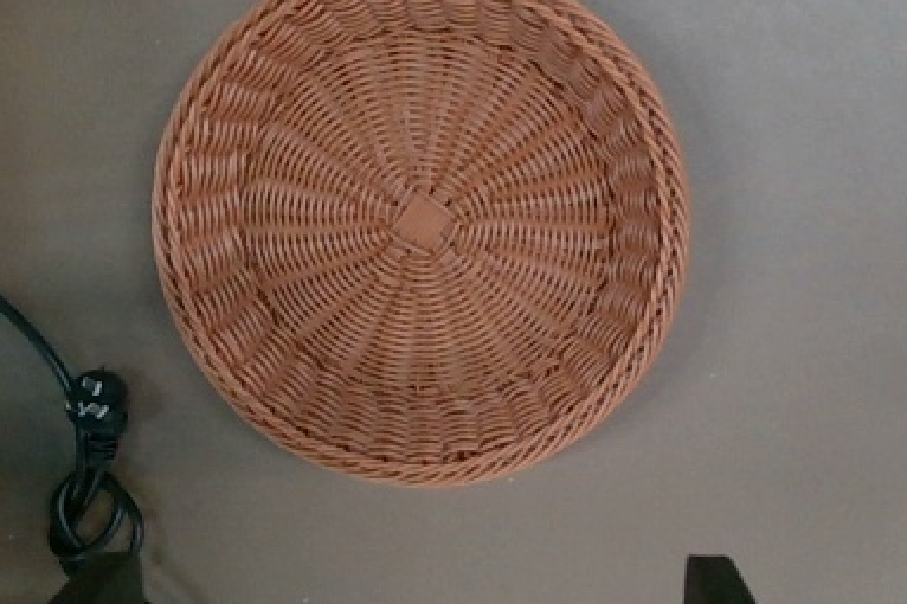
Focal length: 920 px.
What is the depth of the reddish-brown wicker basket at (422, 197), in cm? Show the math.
True span ~ 29.0 cm
Edge pixels: (155, 217), (687, 217)
Span in the image = 687 - 155 = 532 px
Distance = focal length * true span / span in the image = 920 * 29.0 / 532 = 50.2 cm
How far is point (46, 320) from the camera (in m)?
0.57
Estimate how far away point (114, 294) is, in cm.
56.9
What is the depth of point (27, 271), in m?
0.57
